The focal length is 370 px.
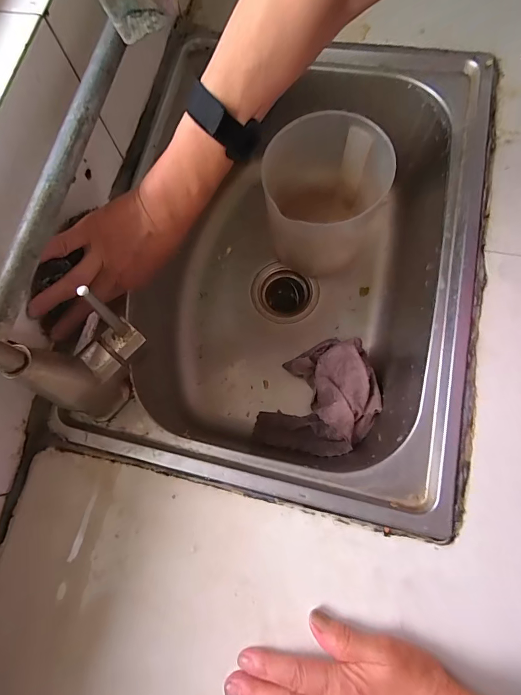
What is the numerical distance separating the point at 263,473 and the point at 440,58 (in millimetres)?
549

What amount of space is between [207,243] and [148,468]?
1.360 feet

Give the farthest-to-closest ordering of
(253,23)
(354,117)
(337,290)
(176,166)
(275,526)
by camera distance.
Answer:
1. (337,290)
2. (354,117)
3. (275,526)
4. (176,166)
5. (253,23)

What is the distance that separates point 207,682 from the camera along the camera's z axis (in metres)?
0.322

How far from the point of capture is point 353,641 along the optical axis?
1.006ft

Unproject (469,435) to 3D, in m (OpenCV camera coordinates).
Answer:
(0.197, 0.083, 0.357)

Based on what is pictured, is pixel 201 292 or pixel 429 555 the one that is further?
pixel 201 292

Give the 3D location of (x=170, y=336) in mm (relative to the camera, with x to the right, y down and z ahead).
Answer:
(-142, -18, 570)

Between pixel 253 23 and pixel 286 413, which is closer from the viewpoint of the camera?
pixel 253 23

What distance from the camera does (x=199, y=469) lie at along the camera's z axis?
0.354 m

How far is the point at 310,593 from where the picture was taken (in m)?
0.332

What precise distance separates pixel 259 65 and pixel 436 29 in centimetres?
36.7

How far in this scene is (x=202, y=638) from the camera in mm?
327

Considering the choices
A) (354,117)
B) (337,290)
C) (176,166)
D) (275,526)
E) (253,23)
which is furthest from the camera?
(337,290)

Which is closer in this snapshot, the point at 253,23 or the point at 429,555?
the point at 253,23

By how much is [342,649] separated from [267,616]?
65mm

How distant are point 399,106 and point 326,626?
2.021 feet

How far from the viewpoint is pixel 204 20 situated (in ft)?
1.690

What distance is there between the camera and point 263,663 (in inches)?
12.16

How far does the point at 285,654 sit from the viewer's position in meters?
0.313

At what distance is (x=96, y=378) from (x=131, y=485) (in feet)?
0.381

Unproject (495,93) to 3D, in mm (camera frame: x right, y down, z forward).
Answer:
(285, -309, 457)

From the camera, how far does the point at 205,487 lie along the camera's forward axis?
0.354m
